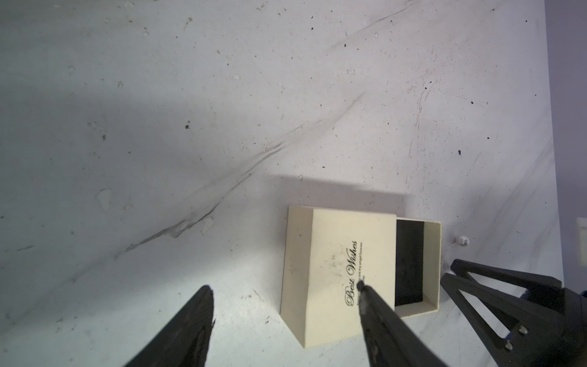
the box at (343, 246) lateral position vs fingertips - 3.7 cm to the right
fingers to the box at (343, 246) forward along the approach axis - 4.5 cm
